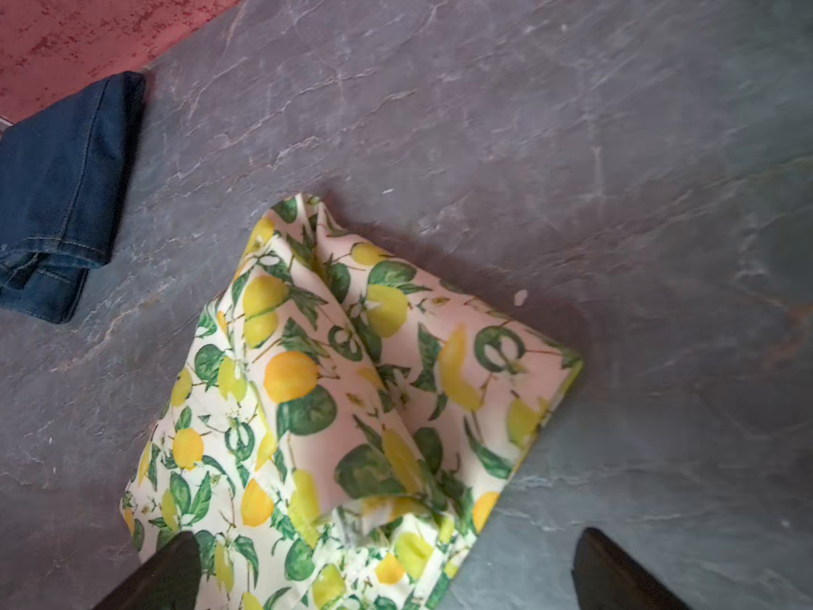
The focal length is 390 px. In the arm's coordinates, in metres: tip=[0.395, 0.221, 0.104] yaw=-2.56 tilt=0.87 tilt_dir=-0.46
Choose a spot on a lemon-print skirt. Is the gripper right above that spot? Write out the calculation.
Lemon-print skirt: at (363, 396)
Where the gripper would land: (463, 513)
Offset right in the picture ≈ -0.027 m
Offset up in the picture ≈ 0.041 m
Picture right, in the arm's axes = (cos(yaw), sin(yaw)) = (cos(-2.56), sin(-2.56)) = (-0.836, -0.549)
Picture up, in the arm's axes = (-sin(yaw), cos(yaw)) = (0.549, -0.836)
Move = offset right × picture right + offset up × picture up = -0.027 × (-0.836, -0.549) + 0.041 × (0.549, -0.836) = (0.045, -0.019) m
Goal = tip + move = (0.395, 0.221) + (0.045, -0.019) = (0.440, 0.202) m
Distance to move = √(0.045² + (-0.019)²) = 0.049 m
Lined up (within 0.02 m)? 0.049 ≥ 0.02, so no
